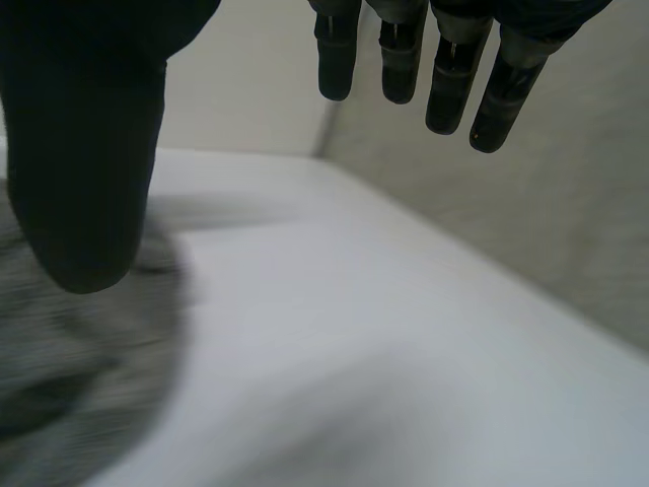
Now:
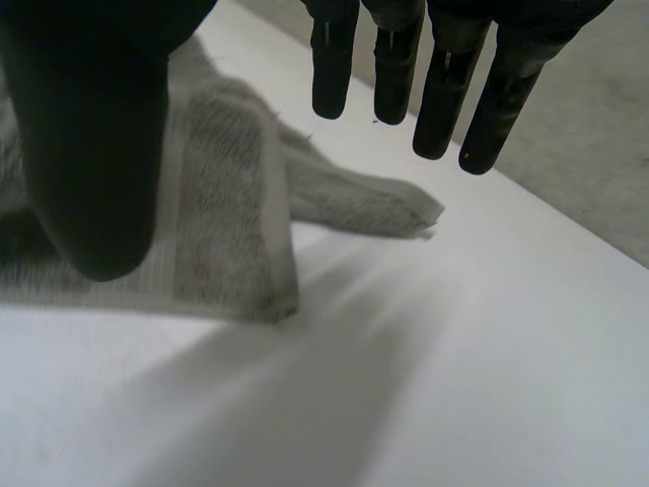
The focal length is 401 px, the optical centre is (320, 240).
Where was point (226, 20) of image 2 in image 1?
[398, 234]
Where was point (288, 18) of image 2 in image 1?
[446, 222]
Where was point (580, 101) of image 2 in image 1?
out of view
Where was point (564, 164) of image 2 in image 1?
out of view
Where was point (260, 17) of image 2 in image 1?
[416, 218]
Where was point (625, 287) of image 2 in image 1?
out of view
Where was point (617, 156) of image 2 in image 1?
out of view
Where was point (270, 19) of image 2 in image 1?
[426, 221]
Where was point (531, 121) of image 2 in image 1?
out of view
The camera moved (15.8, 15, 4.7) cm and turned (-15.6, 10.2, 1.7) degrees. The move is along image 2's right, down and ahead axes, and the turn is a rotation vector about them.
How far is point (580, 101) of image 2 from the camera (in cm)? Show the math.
In image 1: out of view, so can't triangulate
Depth by eye ≈ 50.4 cm
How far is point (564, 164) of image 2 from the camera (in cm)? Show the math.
In image 1: out of view, so can't triangulate
Depth by eye ≈ 53.8 cm
